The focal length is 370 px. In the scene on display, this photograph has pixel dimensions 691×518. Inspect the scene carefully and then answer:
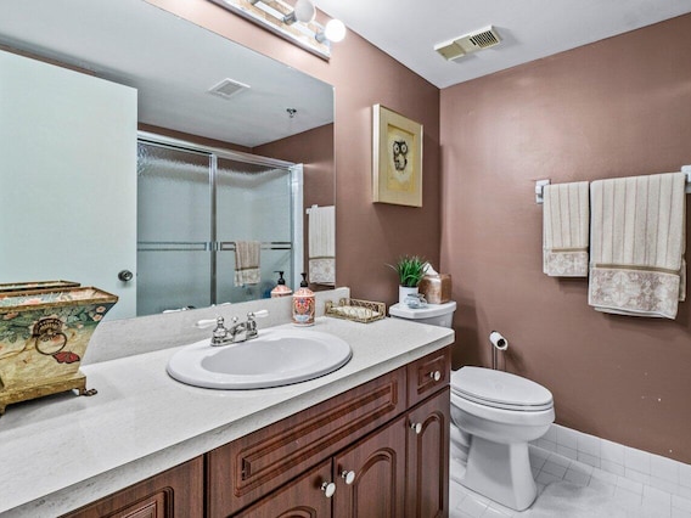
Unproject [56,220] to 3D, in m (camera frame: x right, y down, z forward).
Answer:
(-0.76, -0.10, 0.98)

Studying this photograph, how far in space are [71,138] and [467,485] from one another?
2153 mm

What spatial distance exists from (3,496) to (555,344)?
231 cm

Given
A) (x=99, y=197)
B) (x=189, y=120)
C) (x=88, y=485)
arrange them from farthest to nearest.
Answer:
(x=189, y=120)
(x=99, y=197)
(x=88, y=485)

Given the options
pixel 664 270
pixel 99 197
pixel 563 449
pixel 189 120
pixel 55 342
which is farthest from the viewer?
pixel 563 449

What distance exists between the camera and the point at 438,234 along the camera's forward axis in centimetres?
253

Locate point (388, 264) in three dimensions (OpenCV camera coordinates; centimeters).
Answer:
(24, 3, 210)

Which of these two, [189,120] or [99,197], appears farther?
[189,120]

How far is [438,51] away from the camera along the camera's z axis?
6.65ft

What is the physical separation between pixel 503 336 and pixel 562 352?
33 centimetres

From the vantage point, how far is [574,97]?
202 cm

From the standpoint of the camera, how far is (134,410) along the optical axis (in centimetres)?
75

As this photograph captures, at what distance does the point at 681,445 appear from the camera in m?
1.77

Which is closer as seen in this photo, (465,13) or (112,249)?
(112,249)

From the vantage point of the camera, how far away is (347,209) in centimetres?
184

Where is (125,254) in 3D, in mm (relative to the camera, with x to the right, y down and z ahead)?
(-647, -13, 1104)

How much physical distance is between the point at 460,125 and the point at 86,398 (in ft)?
7.86

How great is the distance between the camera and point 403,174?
7.01 ft

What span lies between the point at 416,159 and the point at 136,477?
204 centimetres

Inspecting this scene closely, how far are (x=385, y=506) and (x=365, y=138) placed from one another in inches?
62.8

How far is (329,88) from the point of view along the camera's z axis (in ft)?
5.63

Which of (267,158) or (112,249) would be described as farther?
(267,158)

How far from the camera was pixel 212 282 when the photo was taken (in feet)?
4.31
